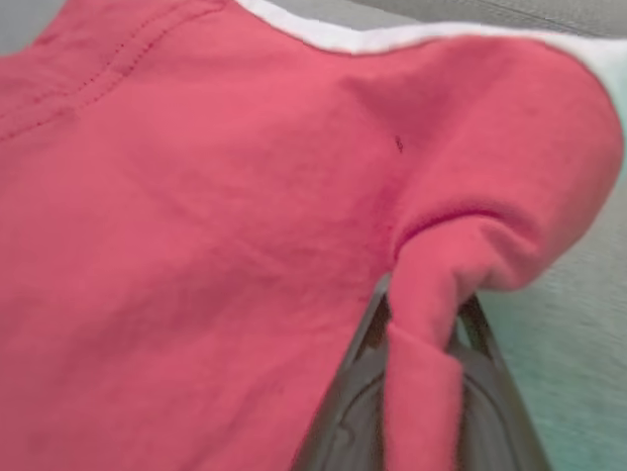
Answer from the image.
- Which is closest to the camera between the point at 296,207 and the point at 298,6?
- the point at 296,207
- the camera and the point at 571,378 more than 0.3 m apart?
- no
- Has the point at 348,145 got more than 0.094 m of space between it and the camera?
- yes
- If I'm looking through this camera, how far away is the point at 284,83?
- 0.173 m
- how far away is the point at 276,82 from the camera in this shot
- 0.175 m
- Please tell me the depth of the point at 57,142 as seen from the camera.
- 0.164 m
